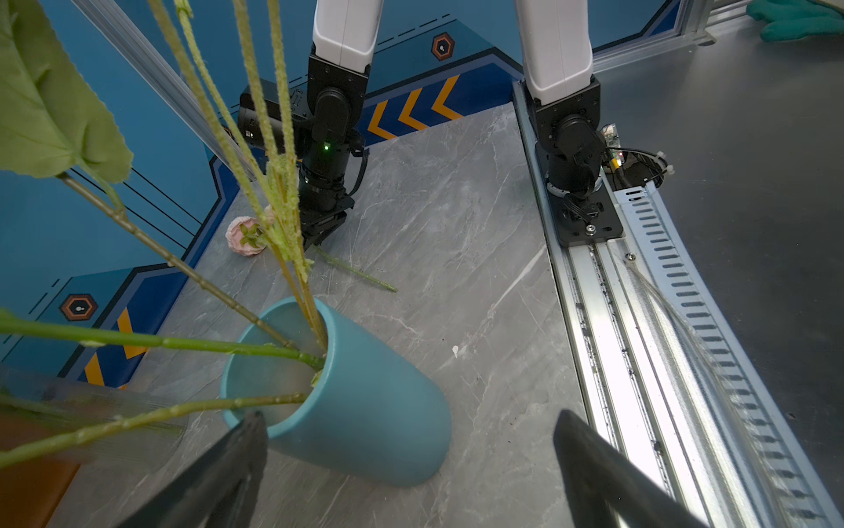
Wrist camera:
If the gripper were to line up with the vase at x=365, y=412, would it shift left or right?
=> Left, no doubt.
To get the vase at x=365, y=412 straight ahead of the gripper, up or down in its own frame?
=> The gripper should go down.
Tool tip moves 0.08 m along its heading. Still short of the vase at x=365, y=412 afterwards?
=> no
